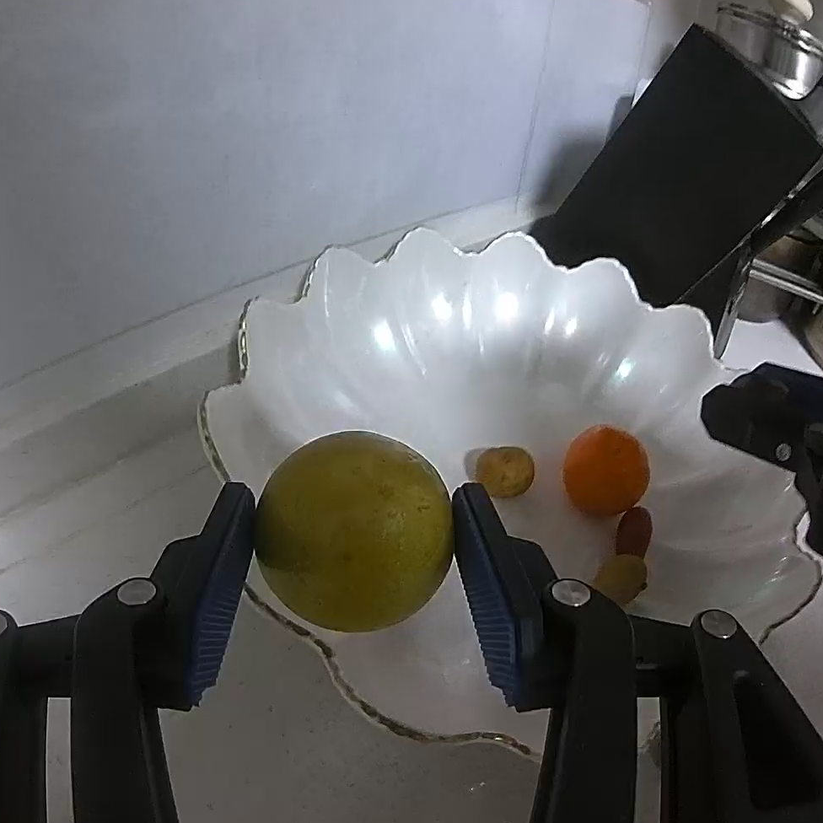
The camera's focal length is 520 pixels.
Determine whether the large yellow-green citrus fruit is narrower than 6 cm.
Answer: Yes
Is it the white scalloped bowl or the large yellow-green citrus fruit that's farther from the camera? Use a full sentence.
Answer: When the white scalloped bowl and the large yellow-green citrus fruit are compared by camera distance, the farther is the white scalloped bowl.
